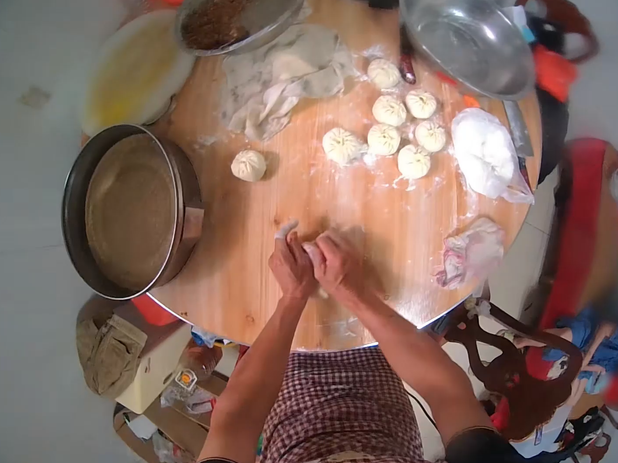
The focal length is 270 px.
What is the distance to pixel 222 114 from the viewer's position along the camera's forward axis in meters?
0.529

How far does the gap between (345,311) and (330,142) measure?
34.7cm

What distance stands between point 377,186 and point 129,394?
3.511ft

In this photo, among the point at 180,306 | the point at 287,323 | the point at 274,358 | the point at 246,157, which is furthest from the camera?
the point at 180,306

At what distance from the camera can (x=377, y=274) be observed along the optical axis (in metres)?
0.543

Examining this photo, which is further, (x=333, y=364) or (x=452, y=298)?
(x=333, y=364)

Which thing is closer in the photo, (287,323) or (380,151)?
(287,323)

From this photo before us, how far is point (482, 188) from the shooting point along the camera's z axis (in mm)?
498

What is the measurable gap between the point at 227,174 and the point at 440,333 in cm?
87.0

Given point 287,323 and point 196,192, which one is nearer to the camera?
point 287,323

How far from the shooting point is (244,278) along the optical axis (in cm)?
54.8

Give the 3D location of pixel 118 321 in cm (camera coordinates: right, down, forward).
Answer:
(-64.3, 30.2, 70.3)

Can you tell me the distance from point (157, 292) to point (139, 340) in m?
0.338

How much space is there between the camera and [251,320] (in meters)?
0.555

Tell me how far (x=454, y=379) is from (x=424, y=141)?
0.446 m

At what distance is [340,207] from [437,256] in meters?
0.238

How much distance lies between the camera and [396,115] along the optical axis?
1.605ft

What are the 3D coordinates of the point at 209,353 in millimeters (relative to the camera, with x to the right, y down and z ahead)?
(-460, 562, 1087)

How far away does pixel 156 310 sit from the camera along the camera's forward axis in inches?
33.65

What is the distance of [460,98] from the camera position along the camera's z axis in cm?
51.4

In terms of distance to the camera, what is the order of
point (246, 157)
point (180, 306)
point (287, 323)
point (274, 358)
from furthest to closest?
point (180, 306)
point (246, 157)
point (287, 323)
point (274, 358)

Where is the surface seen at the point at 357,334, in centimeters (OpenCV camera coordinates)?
(10.7, 22.7, 55.5)

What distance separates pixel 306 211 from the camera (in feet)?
1.768
